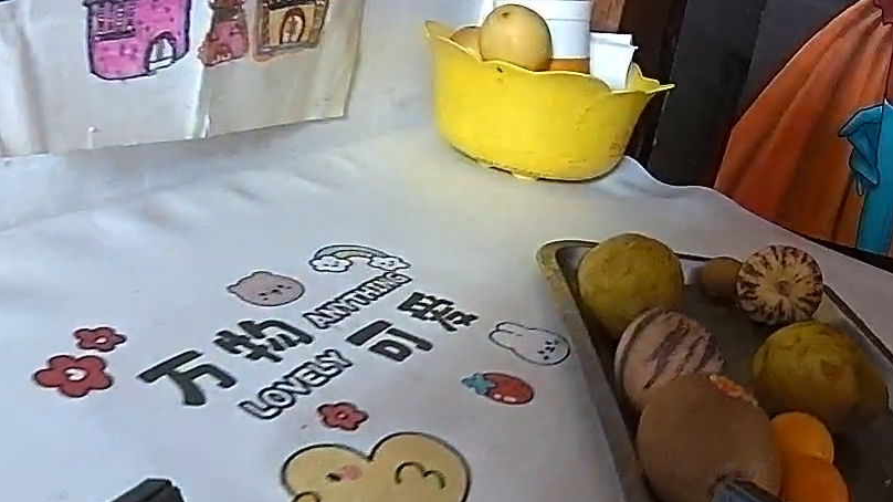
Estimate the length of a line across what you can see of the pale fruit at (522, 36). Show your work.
Real size ≈ 5.5 cm
Edges: (479, 26), (551, 43)
Size in pixels = sqrt((551 - 479)^2 + (43 - 26)^2) = 74 px
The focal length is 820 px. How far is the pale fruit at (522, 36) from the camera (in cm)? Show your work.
Depth = focal length * real size / size in pixels = 820 * 5.5 / 74 = 60.9 cm
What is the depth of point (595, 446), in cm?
32.6
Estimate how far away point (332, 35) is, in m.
0.586
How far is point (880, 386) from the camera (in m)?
0.346
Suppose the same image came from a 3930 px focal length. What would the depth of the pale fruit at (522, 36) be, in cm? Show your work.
Depth = focal length * real size / size in pixels = 3930 * 5.5 / 74 = 292.1 cm
